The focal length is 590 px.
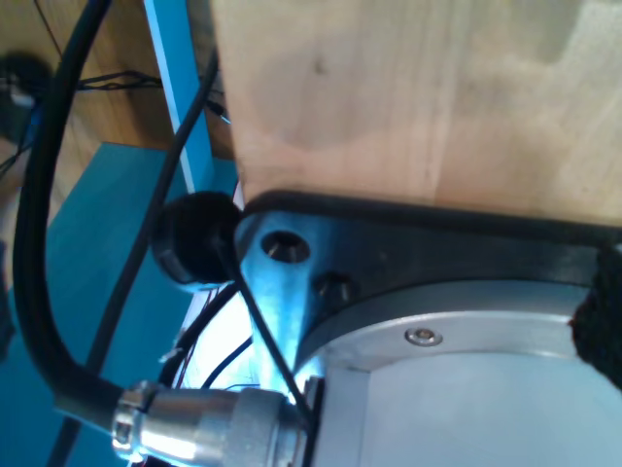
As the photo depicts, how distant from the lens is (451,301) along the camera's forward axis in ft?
0.416

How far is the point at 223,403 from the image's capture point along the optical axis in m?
0.155

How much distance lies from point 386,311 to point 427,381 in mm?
18

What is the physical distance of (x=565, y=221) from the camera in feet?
0.400

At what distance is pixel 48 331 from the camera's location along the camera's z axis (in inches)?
6.89

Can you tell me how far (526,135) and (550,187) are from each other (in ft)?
0.046

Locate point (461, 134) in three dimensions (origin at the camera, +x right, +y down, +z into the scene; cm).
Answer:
(2.8, -1.9, 11.1)

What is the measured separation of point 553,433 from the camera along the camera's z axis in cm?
11.9

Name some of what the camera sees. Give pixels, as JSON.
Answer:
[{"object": "thick black cable", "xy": [39, 253]}]

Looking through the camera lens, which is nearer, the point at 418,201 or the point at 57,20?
the point at 418,201

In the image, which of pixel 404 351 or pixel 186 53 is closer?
pixel 404 351

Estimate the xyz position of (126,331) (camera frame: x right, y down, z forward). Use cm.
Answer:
(-32.9, 17.0, 107.5)

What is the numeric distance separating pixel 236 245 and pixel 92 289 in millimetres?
1071

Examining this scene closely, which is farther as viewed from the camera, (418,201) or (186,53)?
(186,53)

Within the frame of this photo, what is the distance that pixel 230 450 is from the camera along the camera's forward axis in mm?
147

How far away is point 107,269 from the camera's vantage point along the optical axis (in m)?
1.157

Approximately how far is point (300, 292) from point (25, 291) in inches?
3.45

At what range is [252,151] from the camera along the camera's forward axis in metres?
0.123
